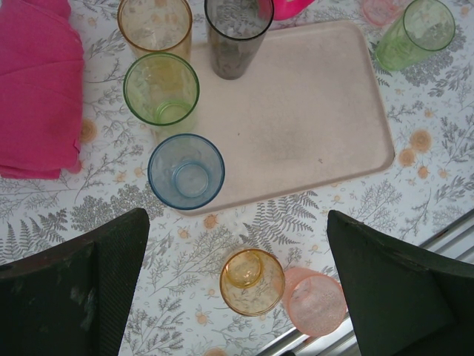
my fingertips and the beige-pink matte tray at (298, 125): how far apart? 0.362 meters
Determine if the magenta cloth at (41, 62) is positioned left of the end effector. yes
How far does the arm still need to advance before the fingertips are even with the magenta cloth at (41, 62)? 0.276 meters
